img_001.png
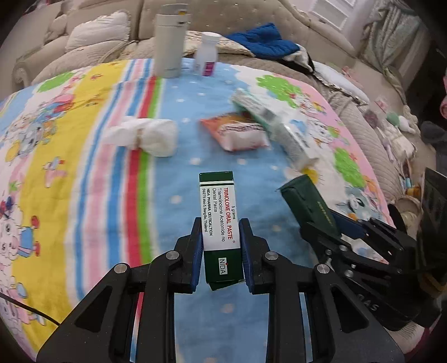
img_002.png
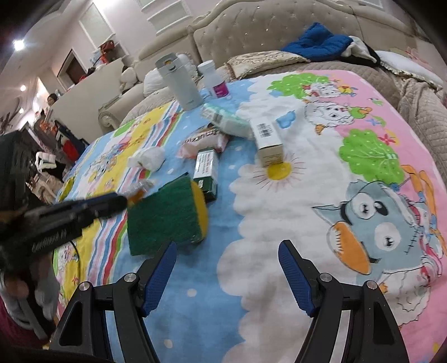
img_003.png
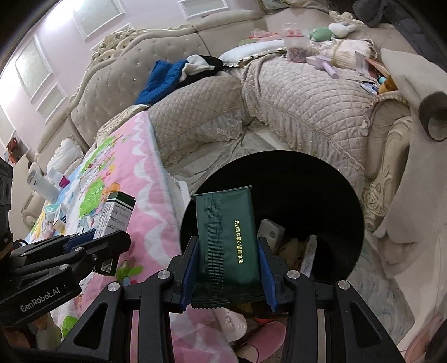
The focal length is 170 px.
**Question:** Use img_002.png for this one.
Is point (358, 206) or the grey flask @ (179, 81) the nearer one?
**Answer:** point (358, 206)

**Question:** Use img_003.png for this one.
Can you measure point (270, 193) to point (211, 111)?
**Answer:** Around 0.899m.

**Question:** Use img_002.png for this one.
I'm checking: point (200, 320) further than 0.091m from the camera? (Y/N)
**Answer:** Y

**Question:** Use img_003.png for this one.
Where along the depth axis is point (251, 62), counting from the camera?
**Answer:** That's 0.883m.

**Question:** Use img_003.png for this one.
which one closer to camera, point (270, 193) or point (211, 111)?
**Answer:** Should be point (270, 193).

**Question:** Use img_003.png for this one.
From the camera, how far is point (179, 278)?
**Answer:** Roughly 0.076m from the viewpoint.

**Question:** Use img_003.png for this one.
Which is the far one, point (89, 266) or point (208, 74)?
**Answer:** It would be point (208, 74).

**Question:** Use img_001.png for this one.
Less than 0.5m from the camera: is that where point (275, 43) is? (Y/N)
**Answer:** N

